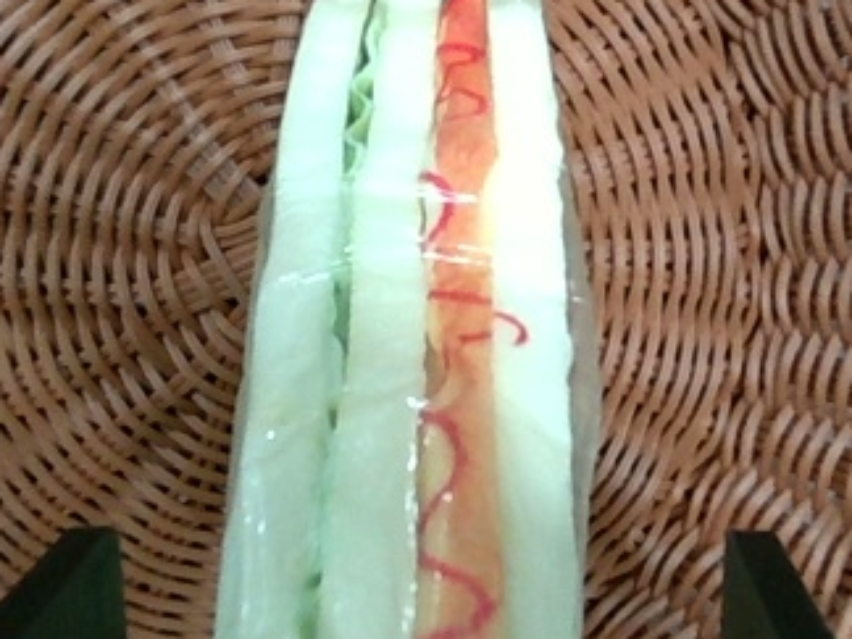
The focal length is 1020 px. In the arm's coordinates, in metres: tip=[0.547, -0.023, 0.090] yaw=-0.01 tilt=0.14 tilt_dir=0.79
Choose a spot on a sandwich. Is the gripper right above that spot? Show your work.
Sandwich: at (406, 390)
Where the gripper would land: (431, 545)
Error right in the picture ≈ -0.003 m
Error up in the picture ≈ 0.028 m
Picture right, in the arm's axes = (cos(yaw), sin(yaw)) = (cos(-0.01), sin(-0.01)) = (1.000, -0.010)
Picture up, in the arm's axes = (-sin(yaw), cos(yaw)) = (0.010, 1.000)
Move = error right · picture right + error up · picture up = -0.003 · (1.000, -0.010) + 0.028 · (0.010, 1.000) = (-0.003, 0.028) m
Target = tip + move = (0.547, -0.023) + (-0.003, 0.028) = (0.544, 0.005) m
Distance to move = √((-0.003)² + 0.028²) = 0.028 m
Lined up (within 0.02 m)? 0.028 ≥ 0.02, so no
